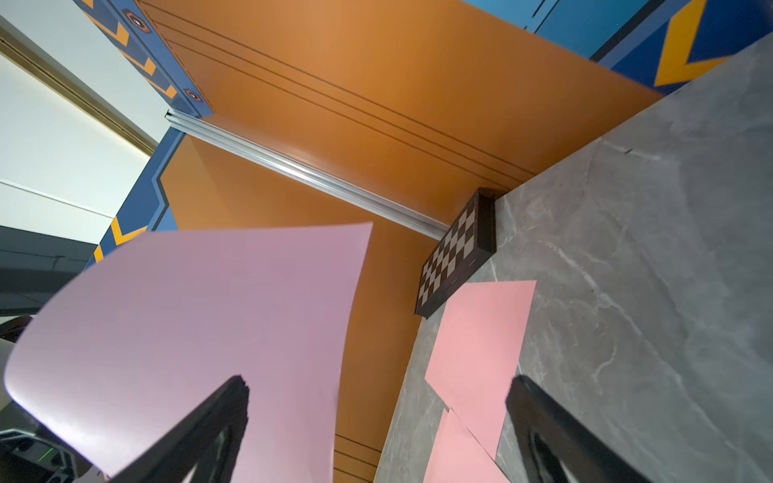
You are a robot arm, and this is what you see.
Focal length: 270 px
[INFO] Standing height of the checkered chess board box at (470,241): 4.0 cm.
